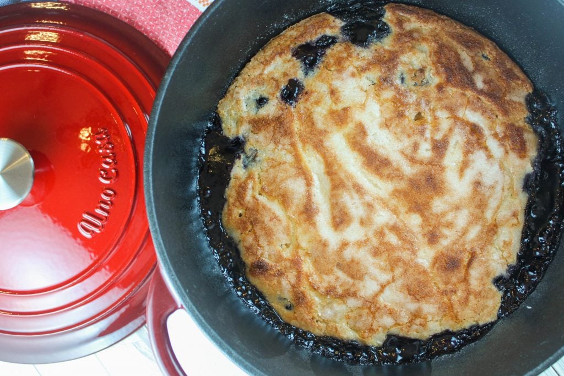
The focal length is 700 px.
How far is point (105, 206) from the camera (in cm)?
49.9
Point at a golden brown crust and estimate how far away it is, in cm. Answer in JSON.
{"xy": [381, 179], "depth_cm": 44.7}
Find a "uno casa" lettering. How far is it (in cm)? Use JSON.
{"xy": [107, 193], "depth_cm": 49.8}
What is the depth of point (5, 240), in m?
0.499
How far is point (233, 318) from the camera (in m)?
0.475
